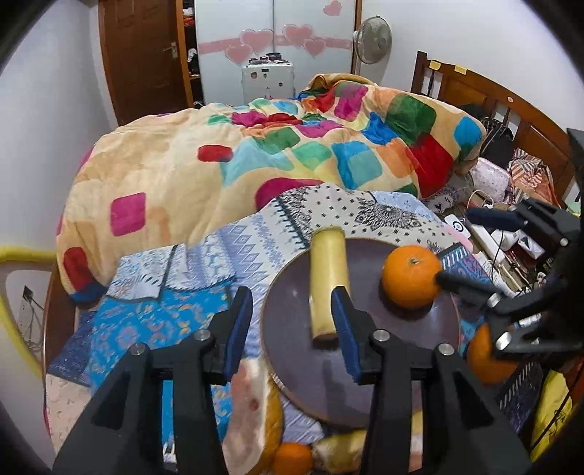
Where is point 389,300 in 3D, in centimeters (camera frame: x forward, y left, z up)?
(20.7, -9.8, -6.6)

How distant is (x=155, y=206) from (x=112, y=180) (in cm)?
16.9

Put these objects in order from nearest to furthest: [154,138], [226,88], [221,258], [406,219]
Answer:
1. [406,219]
2. [221,258]
3. [154,138]
4. [226,88]

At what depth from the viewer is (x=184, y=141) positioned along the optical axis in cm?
50.0

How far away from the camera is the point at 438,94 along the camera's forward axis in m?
1.006

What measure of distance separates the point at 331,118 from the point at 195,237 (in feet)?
2.189

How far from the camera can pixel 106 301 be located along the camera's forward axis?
0.238 meters

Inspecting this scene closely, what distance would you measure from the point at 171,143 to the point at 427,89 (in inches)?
61.17

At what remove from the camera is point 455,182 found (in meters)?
0.555

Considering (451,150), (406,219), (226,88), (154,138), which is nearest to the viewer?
(406,219)

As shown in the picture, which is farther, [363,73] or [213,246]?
[363,73]

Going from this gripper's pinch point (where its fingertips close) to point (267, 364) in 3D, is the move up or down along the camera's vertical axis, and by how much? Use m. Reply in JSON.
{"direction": "down", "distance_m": 0.067}

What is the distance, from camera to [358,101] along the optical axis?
2.113 ft

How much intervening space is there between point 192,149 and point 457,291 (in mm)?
538

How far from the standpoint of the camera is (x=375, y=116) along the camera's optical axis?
597 mm

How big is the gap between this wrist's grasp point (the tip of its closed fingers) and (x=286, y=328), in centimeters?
7.4

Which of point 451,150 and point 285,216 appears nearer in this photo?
point 285,216

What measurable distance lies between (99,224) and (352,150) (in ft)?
1.957

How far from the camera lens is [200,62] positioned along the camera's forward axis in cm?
123.1

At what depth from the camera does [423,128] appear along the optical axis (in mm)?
489

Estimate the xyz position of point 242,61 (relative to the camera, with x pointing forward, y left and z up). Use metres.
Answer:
(1.337, 0.396, 1.366)

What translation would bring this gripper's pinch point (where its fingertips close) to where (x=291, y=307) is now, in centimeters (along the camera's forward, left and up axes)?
(7.2, 0.1, -3.2)

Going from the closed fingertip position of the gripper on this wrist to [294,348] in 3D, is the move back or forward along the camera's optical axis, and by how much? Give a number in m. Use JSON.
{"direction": "forward", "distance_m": 0.046}

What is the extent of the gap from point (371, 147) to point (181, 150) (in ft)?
1.506

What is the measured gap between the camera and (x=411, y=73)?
1.141m

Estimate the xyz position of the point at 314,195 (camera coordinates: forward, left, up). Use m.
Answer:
(0.361, -0.035, 0.065)

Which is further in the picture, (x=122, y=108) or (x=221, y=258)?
(x=122, y=108)
